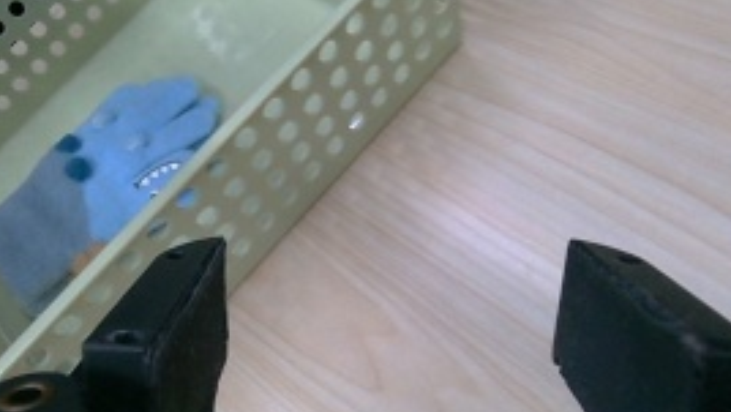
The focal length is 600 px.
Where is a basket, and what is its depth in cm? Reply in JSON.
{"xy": [290, 1], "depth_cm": 33.7}
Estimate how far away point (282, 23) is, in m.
0.332
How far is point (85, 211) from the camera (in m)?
0.281
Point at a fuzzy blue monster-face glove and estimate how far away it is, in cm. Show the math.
Location: (113, 162)
Opposite edges: (2, 274), (193, 83)
Apparent size = √((193 − 2)² + (274 − 83)²) = 270 px
Real size ≈ 13.2 cm
Depth = focal length × real size / apparent size = 600 × 13.2 / 270 = 29.3 cm
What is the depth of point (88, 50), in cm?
36.5
